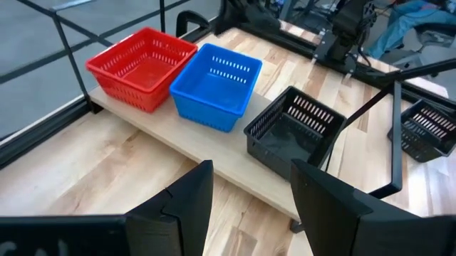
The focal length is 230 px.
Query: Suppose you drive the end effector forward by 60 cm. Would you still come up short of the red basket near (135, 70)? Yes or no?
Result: No
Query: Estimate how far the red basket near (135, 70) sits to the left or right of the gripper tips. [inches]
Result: Left: 7.4 in
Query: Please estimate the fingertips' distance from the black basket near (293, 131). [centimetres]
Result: About 32.8 cm
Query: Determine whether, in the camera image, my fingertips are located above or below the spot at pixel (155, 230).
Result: Above
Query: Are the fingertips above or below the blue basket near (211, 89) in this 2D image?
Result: Below
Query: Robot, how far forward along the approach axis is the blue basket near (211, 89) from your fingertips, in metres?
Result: About 0.333 m
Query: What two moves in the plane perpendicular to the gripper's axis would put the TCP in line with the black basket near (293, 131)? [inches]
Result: Right: 4.1 in, then down: 3.6 in
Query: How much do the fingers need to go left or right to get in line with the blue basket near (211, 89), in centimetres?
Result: Left: 4.7 cm
